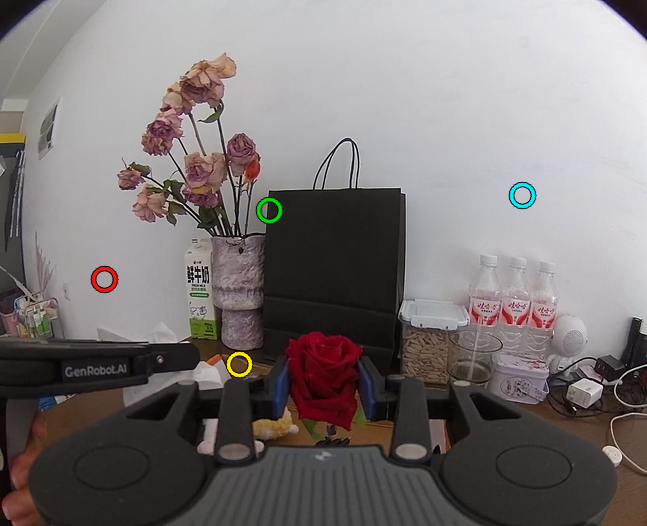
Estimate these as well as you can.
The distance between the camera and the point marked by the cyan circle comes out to 46.2 centimeters.
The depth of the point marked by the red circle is 96.7 centimeters.
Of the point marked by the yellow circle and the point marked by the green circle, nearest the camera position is the point marked by the yellow circle.
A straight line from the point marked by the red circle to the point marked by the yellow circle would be 93.5 centimeters long.
